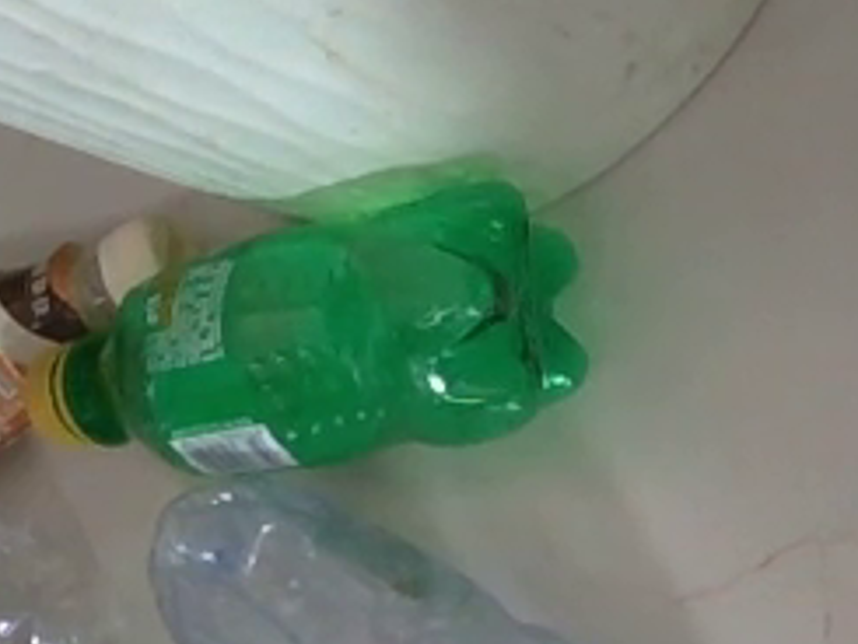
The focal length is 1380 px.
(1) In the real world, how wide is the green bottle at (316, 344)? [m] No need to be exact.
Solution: Just about 0.06 m.
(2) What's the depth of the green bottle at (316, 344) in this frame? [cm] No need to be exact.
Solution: 32 cm.
